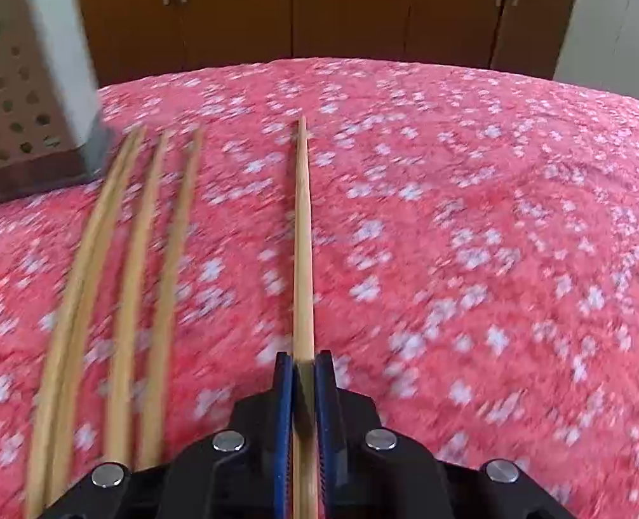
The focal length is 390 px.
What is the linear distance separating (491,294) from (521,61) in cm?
168.5

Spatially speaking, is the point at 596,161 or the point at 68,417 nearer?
the point at 68,417

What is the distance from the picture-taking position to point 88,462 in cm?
10.2

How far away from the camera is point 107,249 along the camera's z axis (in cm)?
16.0

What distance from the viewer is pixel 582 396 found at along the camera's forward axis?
0.12 meters

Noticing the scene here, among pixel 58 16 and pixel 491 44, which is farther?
pixel 491 44

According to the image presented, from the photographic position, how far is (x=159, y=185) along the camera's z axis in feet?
0.63

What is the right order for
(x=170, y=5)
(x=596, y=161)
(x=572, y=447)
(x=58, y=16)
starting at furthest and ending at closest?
(x=170, y=5) > (x=596, y=161) > (x=58, y=16) > (x=572, y=447)

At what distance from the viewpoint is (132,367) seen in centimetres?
12.6

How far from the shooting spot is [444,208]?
0.620 ft

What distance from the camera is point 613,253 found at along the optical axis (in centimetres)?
17.5

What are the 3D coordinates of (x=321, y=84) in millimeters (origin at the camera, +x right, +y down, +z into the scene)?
(2, -130, 271)

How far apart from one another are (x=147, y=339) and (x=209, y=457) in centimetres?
7.8

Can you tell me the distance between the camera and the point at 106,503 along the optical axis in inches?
2.15

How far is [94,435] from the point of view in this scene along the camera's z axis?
0.11 meters

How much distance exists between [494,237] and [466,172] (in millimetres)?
51

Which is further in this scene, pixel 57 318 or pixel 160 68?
pixel 160 68

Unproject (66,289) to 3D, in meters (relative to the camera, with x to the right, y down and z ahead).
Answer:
(-0.109, 0.013, 0.144)

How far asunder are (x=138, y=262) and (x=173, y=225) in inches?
0.98

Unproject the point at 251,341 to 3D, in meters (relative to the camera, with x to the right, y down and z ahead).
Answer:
(-0.024, 0.029, 0.138)

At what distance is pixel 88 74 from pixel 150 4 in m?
1.17

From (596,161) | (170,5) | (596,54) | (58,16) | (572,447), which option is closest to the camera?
(572,447)

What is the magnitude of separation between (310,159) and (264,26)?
121.6 centimetres
